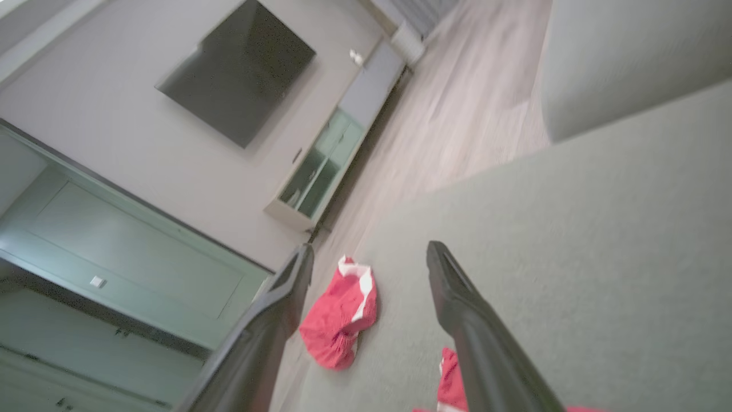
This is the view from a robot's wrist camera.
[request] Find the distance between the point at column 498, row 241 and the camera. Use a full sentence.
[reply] The picture puts the point at column 498, row 241 at a depth of 0.34 meters.
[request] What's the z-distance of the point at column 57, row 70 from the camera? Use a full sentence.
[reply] The estimated depth of the point at column 57, row 70 from the camera is 1.72 meters.
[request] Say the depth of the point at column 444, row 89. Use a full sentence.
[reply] The point at column 444, row 89 appears at a camera distance of 1.95 meters.
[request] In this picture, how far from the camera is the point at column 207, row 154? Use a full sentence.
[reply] The camera is separated from the point at column 207, row 154 by 2.15 meters.
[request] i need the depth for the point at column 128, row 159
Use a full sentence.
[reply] In this image, the depth of the point at column 128, row 159 is roughly 1.89 meters.
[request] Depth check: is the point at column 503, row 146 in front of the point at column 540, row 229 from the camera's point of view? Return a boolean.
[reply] false
